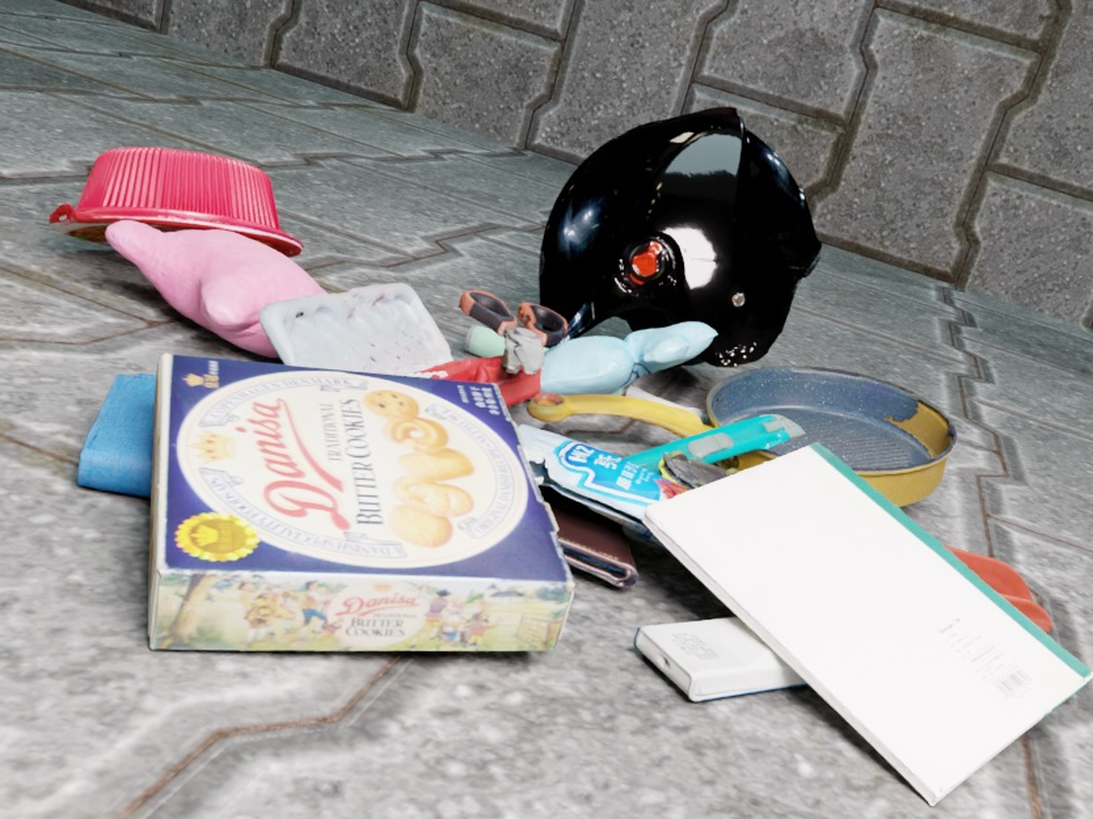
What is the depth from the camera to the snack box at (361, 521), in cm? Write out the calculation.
Edges: (148, 577), (573, 577)
Physical span parallel to the image plane ≈ 20.7 cm
Apparent span = 573 - 148 = 425 px
Focal length ≈ 1200 px
Depth = focal length * physical span / apparent span = 1200 * 20.7 / 425 = 58.4 cm
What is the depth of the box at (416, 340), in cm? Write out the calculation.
Edges: (261, 310), (542, 362)
Physical span parallel to the image plane ≈ 19.9 cm
Apparent span = sqrt((542 - 261)^2 + (362 - 310)^2) = 286 px
Depth = focal length * physical span / apparent span = 1200 * 19.9 / 286 = 83.5 cm
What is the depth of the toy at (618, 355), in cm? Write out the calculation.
Edges: (542, 371), (708, 347)
Physical span parallel to the image plane ≈ 13.3 cm
Apparent span = sqrt((708 - 542)^2 + (371 - 347)^2) = 168 px
Depth = focal length * physical span / apparent span = 1200 * 13.3 / 168 = 95.0 cm
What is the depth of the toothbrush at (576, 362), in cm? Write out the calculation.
Edges: (466, 347), (712, 343)
Physical span parallel to the image plane ≈ 21.0 cm
Apparent span = sqrt((712 - 466)^2 + (347 - 343)^2) = 246 px
Depth = focal length * physical span / apparent span = 1200 * 21.0 / 246 = 102.4 cm
